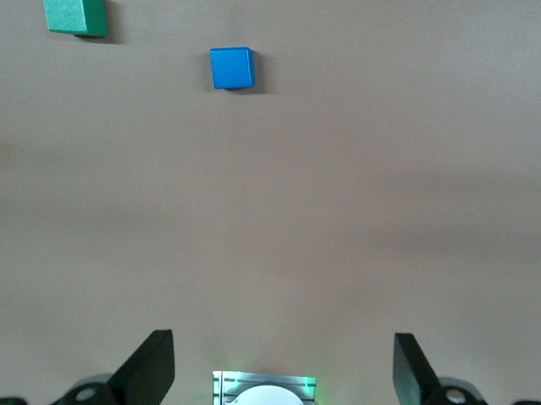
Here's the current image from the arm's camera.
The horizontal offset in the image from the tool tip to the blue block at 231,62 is 9cm to the left.
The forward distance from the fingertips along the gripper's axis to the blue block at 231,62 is 34cm.
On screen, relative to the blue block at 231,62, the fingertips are lower.
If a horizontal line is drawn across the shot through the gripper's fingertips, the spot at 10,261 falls above it.
